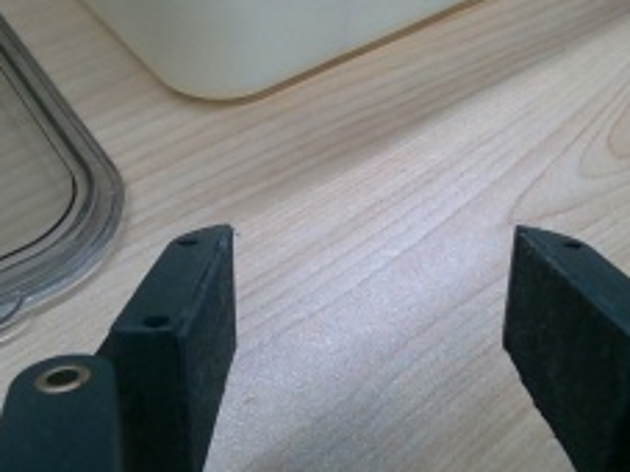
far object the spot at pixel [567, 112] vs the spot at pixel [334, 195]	The spot at pixel [567, 112]
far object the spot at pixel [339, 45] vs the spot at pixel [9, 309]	The spot at pixel [339, 45]
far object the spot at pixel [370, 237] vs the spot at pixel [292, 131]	The spot at pixel [292, 131]
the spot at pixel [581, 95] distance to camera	0.20 metres
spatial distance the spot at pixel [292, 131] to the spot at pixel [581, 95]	0.10 metres
